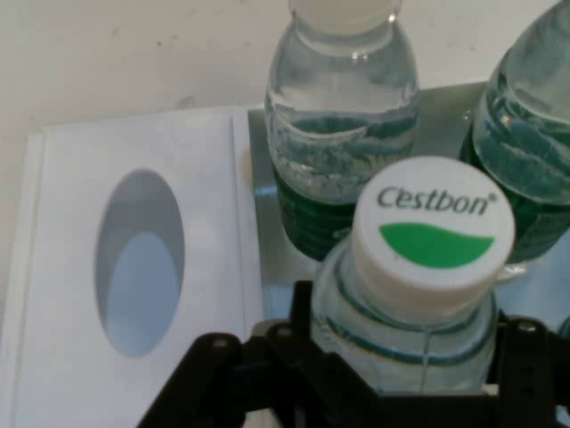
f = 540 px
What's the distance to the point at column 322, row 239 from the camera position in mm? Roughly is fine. 244 mm or so.
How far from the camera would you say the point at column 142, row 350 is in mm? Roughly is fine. I'd say 221 mm.
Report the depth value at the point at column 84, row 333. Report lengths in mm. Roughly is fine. The point at column 84, row 333 sits about 221 mm away.
